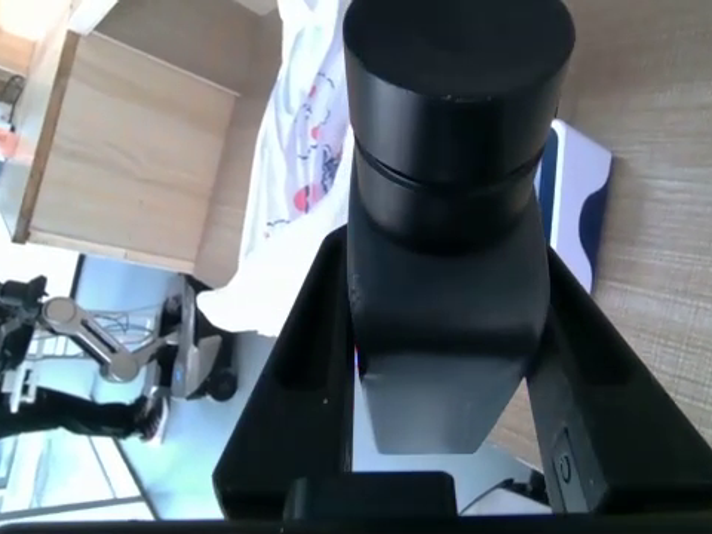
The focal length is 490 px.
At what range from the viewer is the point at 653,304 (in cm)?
28.1

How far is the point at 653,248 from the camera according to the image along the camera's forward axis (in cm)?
28.6

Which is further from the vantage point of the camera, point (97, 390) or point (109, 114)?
point (97, 390)

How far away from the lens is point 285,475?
67mm

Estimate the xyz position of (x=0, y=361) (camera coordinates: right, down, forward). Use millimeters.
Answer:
(-1331, 355, 1900)

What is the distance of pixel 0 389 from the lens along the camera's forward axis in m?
2.260

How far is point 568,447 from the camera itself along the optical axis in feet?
0.252

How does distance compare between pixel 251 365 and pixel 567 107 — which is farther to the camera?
pixel 251 365

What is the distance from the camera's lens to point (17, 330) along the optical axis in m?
1.841

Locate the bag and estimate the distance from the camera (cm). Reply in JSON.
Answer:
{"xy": [298, 134], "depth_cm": 51.8}

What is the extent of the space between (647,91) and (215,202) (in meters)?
0.714

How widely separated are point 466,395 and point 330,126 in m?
0.467

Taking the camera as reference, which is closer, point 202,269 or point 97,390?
point 202,269

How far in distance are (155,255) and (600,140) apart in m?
0.740

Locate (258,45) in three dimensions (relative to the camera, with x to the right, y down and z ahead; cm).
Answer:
(-16.2, -37.6, 82.7)

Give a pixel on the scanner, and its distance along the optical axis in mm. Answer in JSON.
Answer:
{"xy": [579, 200], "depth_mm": 288}

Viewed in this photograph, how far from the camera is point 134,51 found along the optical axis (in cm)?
76.7

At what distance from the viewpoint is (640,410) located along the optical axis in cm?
7.1

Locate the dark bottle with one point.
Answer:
[457, 177]
